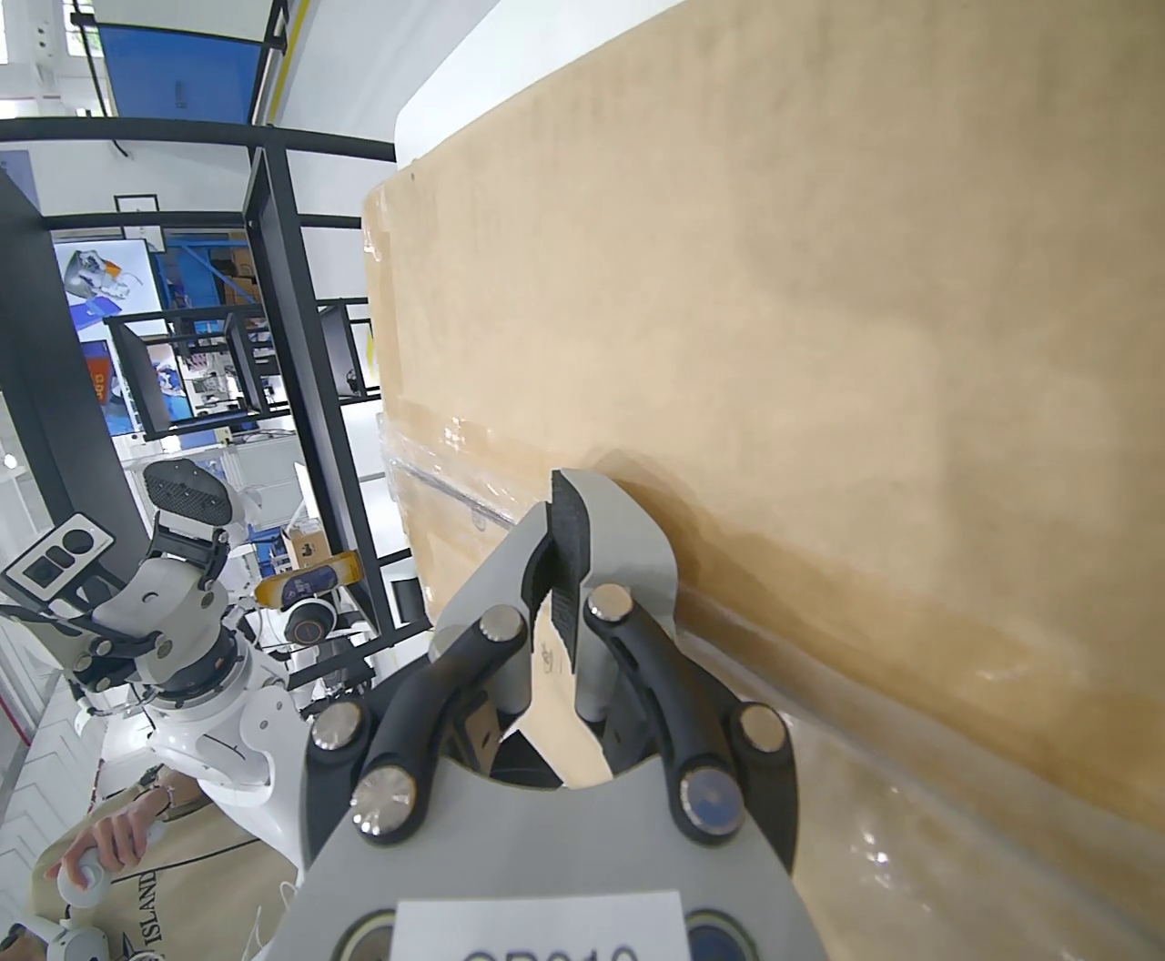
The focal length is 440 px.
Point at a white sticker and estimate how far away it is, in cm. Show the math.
Position in the image: (499, 935)
Edge pixels: (395, 925), (684, 925)
Size in pixels = 684 - 395 = 289 px
Actual size ≈ 3.4 cm
Depth = focal length * actual size / size in pixels = 440 * 3.4 / 289 = 5.2 cm
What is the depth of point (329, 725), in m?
0.065
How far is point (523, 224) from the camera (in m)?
0.127
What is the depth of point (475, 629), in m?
0.083
